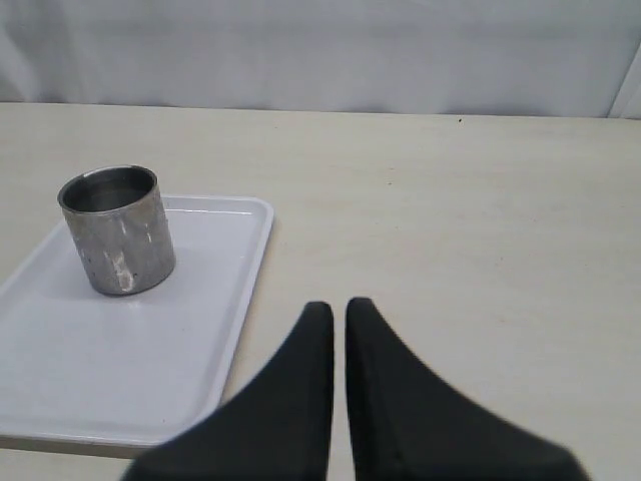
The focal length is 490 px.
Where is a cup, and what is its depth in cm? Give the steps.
Location: (110, 245)
Endpoints: (102, 168), (132, 293)
Span in pixels = √((132 − 102)² + (293 − 168)²) = 129 px
True span ≈ 10.5 cm
Distance = focal length × true span ÷ span in pixels = 490 × 10.5 ÷ 129 = 39.9 cm
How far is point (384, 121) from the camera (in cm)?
67.8
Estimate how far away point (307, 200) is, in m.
0.509
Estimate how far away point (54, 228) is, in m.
0.458
